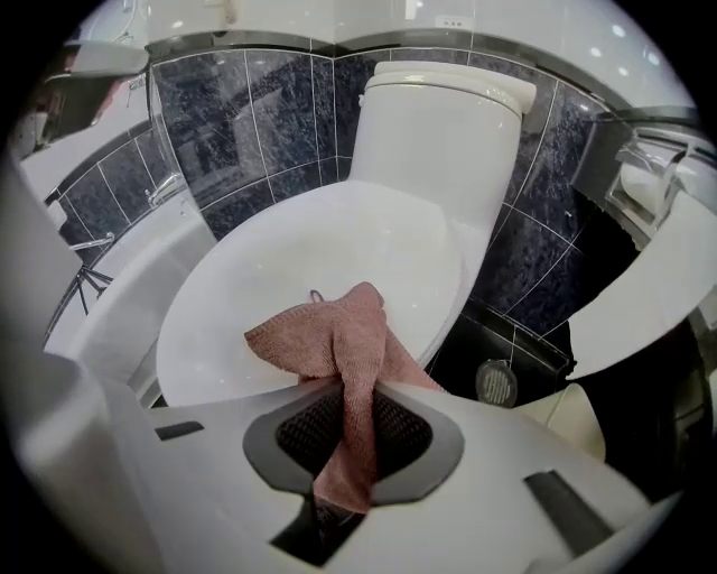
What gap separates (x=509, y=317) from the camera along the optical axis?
60.5 centimetres

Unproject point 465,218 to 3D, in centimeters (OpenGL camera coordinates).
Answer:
(23.4, 16.0, -32.3)

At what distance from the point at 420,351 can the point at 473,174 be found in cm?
35.9

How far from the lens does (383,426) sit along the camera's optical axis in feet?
0.268

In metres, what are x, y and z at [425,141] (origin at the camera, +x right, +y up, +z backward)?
(0.134, 0.305, -0.269)

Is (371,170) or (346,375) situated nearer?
(346,375)

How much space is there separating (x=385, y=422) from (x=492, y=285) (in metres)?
0.719

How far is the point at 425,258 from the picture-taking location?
22.0 centimetres

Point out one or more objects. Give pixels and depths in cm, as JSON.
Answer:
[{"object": "floor drain", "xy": [494, 382], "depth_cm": 46.6}, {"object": "pink cloth", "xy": [336, 335], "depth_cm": 10.6}]

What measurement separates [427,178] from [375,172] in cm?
13.7

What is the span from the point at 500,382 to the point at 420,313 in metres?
0.620

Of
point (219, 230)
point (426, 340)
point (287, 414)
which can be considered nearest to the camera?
point (287, 414)

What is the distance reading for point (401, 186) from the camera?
0.358 m

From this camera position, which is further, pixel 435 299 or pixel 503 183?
pixel 503 183

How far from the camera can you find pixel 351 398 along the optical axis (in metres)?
0.091

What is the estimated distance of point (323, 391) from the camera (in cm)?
8.1

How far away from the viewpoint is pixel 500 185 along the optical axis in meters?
0.263

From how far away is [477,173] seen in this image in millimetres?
259
